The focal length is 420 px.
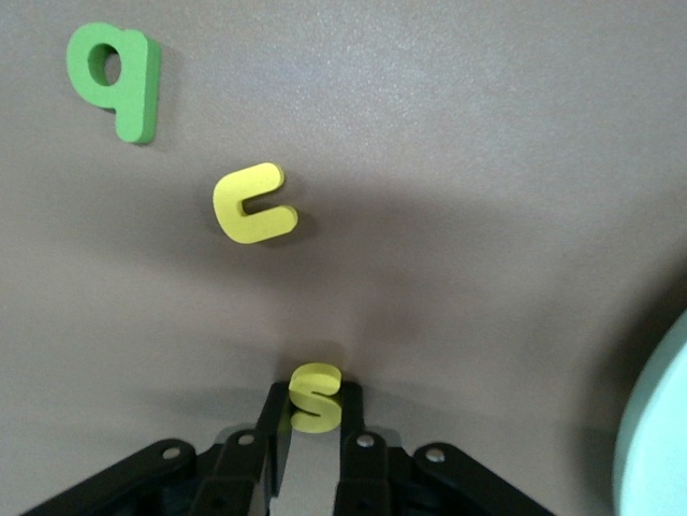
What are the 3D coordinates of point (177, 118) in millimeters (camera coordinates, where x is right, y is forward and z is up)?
(-55, 135, 46)

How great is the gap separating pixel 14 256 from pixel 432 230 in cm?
14.8

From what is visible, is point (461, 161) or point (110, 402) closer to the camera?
point (461, 161)

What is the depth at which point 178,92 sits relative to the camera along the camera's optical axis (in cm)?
13.3

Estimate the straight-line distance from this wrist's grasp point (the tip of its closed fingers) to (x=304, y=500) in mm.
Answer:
39

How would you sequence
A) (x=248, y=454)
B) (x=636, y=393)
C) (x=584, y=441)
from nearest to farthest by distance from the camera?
1. (x=248, y=454)
2. (x=636, y=393)
3. (x=584, y=441)

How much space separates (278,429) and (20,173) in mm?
122

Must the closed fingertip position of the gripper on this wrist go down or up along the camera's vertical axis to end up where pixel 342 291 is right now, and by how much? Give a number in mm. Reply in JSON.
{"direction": "up", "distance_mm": 48}

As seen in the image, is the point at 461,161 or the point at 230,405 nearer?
the point at 461,161

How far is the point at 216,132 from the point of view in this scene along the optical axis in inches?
5.33

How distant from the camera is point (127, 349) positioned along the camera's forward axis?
154 mm

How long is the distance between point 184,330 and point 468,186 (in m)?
0.113

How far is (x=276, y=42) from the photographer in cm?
12.8

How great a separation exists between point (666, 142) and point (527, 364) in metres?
0.086

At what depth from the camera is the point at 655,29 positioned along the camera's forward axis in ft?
0.410

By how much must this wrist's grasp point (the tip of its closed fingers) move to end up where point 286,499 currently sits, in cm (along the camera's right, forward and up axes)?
(-1.4, 0.4, -3.8)

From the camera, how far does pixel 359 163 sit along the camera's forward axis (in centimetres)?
13.6

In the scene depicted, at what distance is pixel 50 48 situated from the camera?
13.1 cm

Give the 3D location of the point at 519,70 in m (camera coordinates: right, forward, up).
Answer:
(0.054, 0.128, 0.059)

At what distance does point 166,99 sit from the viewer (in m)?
0.133

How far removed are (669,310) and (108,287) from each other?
199 millimetres

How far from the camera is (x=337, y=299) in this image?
147mm

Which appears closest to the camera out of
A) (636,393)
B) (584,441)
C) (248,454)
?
(248,454)

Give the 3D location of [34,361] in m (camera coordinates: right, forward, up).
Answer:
(-0.118, 0.156, -0.039)

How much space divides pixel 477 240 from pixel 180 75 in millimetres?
111

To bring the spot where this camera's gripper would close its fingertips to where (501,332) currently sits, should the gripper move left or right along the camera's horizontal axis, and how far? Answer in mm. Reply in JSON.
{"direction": "right", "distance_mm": 67}

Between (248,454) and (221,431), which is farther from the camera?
(221,431)
